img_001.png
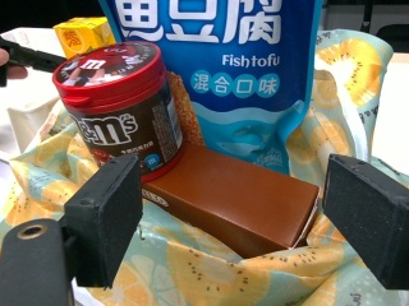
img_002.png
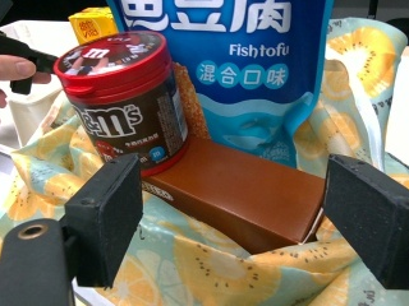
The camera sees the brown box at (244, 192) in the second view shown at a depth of 0.16 m.
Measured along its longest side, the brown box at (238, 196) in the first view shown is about 0.10 m.
